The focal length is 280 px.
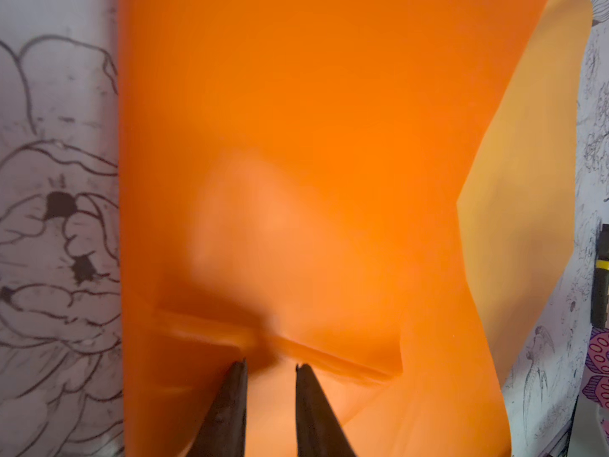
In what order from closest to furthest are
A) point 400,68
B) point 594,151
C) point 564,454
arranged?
point 400,68, point 594,151, point 564,454

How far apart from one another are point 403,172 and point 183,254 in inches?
3.56

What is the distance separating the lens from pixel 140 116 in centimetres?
7.3

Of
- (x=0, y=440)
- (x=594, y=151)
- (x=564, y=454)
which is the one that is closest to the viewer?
(x=0, y=440)

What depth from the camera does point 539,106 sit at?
9.14 inches

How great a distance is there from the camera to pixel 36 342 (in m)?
0.07

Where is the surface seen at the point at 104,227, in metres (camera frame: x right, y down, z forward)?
(-0.056, 0.000, 0.073)

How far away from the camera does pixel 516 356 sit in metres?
0.32

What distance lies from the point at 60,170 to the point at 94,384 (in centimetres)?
5.8

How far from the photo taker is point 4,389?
64mm

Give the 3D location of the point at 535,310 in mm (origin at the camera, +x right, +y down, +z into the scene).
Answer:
(240, 80, 335)

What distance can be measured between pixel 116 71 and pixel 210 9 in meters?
0.03

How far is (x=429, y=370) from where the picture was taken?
159 mm

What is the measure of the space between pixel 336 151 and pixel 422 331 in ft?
0.32

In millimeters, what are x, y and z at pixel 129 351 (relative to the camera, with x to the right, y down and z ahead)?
(-53, 35, 81)

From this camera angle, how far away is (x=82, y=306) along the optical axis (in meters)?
0.07

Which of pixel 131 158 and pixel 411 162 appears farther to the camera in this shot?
pixel 411 162

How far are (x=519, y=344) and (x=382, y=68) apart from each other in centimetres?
32.2

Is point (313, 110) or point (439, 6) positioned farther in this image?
point (439, 6)

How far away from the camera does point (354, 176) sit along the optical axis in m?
0.10

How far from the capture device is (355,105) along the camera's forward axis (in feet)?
0.33
